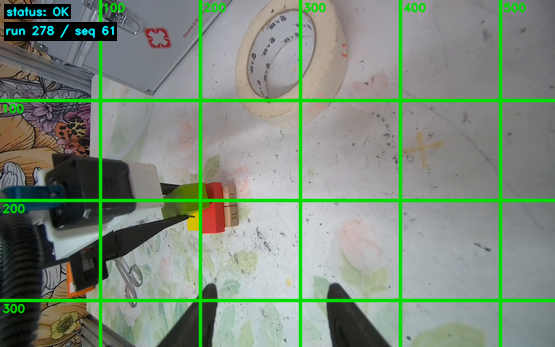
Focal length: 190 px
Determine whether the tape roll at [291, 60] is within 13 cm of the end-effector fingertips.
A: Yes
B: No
B: No
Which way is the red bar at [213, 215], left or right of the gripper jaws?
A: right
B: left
B: left
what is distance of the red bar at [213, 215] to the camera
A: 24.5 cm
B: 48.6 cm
A: 24.5 cm
